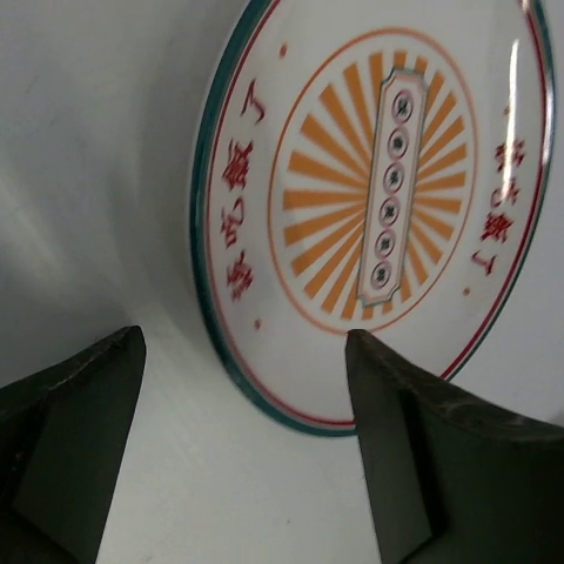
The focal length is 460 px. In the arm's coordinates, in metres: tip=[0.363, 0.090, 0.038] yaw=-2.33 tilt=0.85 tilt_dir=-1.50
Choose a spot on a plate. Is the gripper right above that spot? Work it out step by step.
Plate: pixel (369, 170)
Spot straight below the gripper: (227, 330)
Gap right in the image ≈ 0.070 m
Gap up in the image ≈ 0.050 m
Image right, in the arm's axes = (cos(yaw), sin(yaw)) = (cos(-2.33), sin(-2.33)) = (-0.688, -0.725)
Image up, in the arm's axes = (-sin(yaw), cos(yaw)) = (0.725, -0.688)
Move = gap right × image right + gap up × image up = 0.070 × (-0.688, -0.725) + 0.050 × (0.725, -0.688) = (-0.012, -0.085) m
Target = tip + move = (0.363, 0.090) + (-0.012, -0.085) = (0.351, 0.005) m
Distance to move = √((-0.012)² + (-0.085)²) = 0.086 m
Lined up (within 0.02 m)? 0.086 ≥ 0.02, so no
